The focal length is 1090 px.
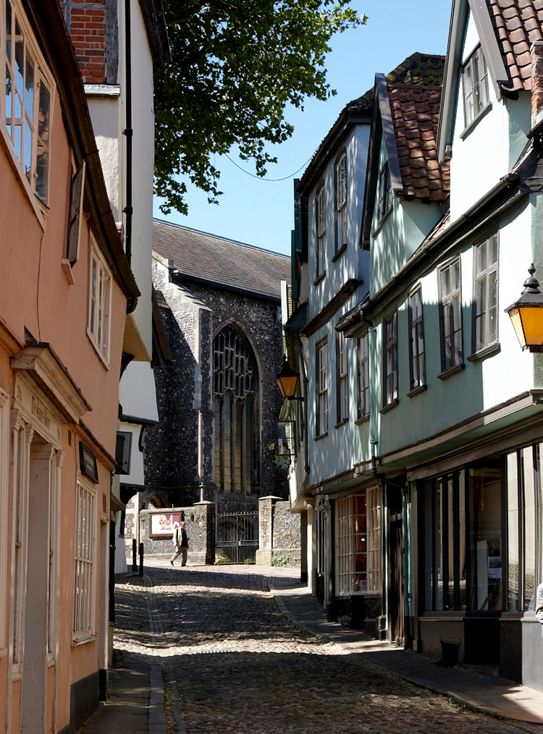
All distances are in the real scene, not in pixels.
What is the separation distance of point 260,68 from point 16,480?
18014mm

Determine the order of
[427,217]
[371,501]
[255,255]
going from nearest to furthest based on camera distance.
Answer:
[427,217]
[371,501]
[255,255]

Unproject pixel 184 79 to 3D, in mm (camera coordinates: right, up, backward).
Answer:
(-1908, 6278, -23797)

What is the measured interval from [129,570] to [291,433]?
299 inches

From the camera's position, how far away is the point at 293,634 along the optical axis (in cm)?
1928

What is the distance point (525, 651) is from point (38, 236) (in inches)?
295

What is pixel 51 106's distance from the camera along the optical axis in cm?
796

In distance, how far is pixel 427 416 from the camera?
1527cm

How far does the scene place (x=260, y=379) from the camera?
55.2 meters

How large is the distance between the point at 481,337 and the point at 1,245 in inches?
326

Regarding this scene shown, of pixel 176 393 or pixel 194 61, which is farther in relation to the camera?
pixel 176 393

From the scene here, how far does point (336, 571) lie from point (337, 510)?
129cm

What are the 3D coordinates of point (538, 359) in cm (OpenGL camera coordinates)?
(277, 8, -1131)

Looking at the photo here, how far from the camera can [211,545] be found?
4003cm

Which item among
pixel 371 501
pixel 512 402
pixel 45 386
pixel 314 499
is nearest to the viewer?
pixel 45 386

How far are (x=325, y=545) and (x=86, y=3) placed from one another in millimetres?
14116

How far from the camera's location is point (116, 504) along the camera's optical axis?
1573 centimetres

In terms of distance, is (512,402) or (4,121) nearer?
(4,121)

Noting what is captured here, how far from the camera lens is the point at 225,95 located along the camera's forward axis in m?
23.9

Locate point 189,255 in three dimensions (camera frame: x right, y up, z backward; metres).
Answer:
(-4.25, 5.78, -56.25)

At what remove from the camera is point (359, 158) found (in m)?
20.3

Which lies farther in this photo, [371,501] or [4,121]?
[371,501]

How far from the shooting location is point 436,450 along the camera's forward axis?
14914mm
